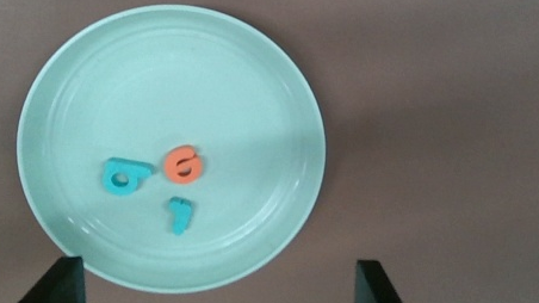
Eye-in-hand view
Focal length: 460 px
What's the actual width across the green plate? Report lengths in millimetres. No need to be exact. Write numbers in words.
one hundred ninety-eight millimetres
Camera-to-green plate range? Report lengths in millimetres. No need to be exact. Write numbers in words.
three hundred six millimetres
